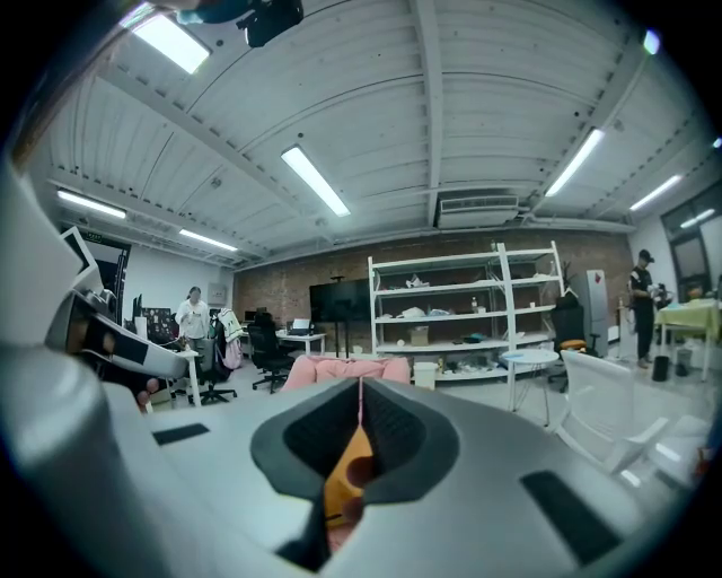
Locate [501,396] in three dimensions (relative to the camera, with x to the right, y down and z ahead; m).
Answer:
(1.657, 1.260, 1.536)

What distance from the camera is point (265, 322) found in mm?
2799

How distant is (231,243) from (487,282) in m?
4.826

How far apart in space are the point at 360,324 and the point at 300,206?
2331 millimetres

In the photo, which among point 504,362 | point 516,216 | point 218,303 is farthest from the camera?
point 218,303

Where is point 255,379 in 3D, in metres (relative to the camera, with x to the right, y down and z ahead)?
(-1.874, 1.508, 2.469)

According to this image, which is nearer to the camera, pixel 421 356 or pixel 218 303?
pixel 421 356

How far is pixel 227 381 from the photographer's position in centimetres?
222.6

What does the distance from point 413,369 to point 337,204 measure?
8.085 feet

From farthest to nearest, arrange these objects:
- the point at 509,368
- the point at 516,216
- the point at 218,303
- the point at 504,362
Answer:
the point at 218,303, the point at 516,216, the point at 504,362, the point at 509,368

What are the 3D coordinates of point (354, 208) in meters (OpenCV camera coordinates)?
(-0.160, -1.443, 2.747)

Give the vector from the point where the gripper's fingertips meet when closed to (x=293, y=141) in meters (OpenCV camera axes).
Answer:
(-0.736, -1.648, 1.275)

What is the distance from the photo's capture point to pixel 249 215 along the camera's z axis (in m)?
2.563

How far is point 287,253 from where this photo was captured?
3.963 metres

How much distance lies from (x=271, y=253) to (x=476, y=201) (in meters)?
4.695

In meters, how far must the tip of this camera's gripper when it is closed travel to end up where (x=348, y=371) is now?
0.842

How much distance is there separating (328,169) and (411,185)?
46.63 inches

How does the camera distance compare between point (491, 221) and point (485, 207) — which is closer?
point (485, 207)

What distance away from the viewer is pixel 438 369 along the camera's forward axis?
2275 mm

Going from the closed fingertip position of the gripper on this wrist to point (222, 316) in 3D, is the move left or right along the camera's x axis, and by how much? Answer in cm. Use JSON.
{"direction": "left", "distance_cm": 161.7}

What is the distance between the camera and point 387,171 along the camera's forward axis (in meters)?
1.932

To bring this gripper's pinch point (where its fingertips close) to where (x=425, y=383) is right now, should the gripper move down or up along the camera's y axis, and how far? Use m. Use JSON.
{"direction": "down", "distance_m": 1.118}

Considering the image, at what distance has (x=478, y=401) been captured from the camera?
5.203 ft

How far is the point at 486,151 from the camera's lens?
4.732ft

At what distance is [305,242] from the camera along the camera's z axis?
3.847m

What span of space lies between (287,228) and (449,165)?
3.061m

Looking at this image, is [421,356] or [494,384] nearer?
[494,384]
